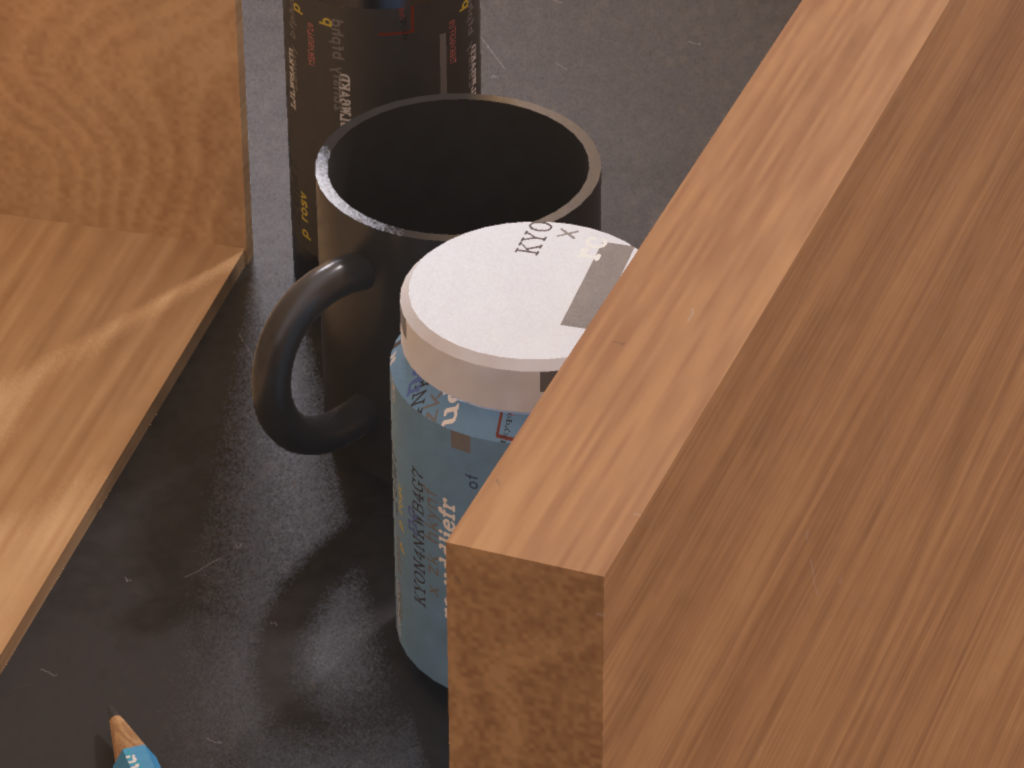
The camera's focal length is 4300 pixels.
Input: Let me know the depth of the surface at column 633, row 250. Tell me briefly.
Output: The depth is 1.000 m.
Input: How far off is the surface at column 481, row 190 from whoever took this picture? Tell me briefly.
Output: I'd estimate 1.124 m.
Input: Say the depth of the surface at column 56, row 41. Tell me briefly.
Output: 1.160 m.
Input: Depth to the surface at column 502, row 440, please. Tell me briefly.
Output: Roughly 0.971 m.
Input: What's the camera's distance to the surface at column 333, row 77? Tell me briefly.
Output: Estimated at 1.123 m.
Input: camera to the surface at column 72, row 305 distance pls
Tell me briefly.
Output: Approximately 1.158 m.
